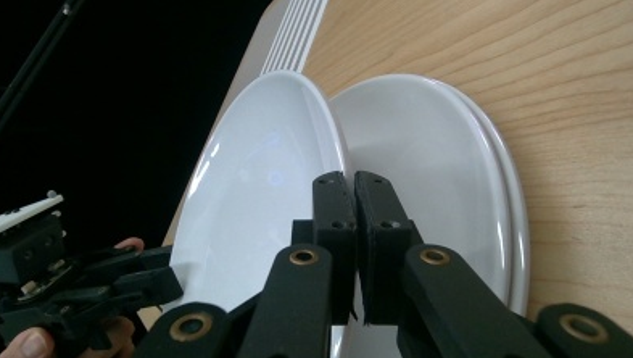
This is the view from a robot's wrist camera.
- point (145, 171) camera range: 115.9 centimetres.
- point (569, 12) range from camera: 13.3 centimetres.
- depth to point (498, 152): 11.1 centimetres.
